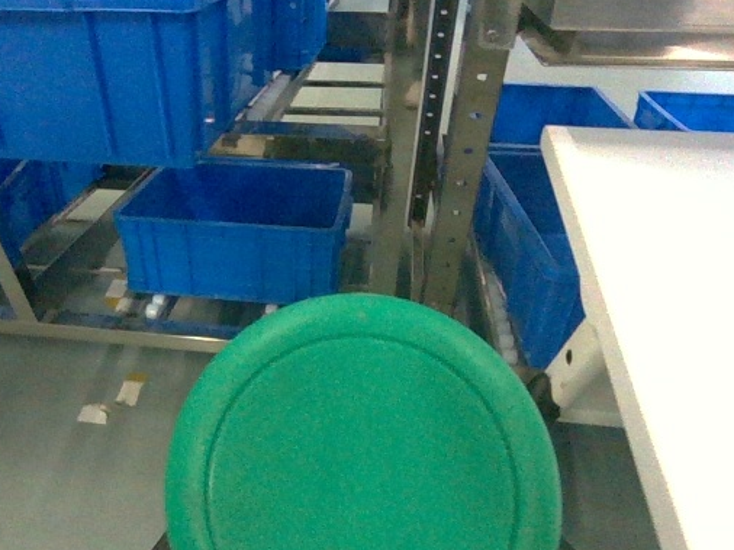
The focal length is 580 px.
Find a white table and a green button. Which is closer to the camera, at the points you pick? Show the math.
White table: at (673, 312), depth ≈ 41.6 cm
Green button: at (364, 473), depth ≈ 6.6 cm
Depths: 6.6 < 41.6
Closer to the camera: green button
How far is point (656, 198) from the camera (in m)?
0.523
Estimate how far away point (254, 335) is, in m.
0.067
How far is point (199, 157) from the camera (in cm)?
64.1
